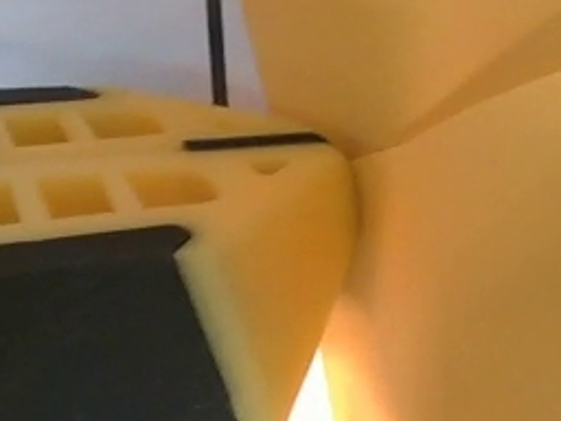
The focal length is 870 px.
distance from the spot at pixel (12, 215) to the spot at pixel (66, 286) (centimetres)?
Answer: Roughly 1.9 centimetres.
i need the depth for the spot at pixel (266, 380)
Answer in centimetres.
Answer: Roughly 10.5 centimetres.
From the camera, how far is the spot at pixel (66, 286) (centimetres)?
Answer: Roughly 8.6 centimetres.
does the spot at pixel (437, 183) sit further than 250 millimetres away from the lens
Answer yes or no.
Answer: No.
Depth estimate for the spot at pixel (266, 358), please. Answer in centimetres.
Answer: Roughly 10.4 centimetres.
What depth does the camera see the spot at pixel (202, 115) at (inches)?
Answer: Roughly 5.0 inches.
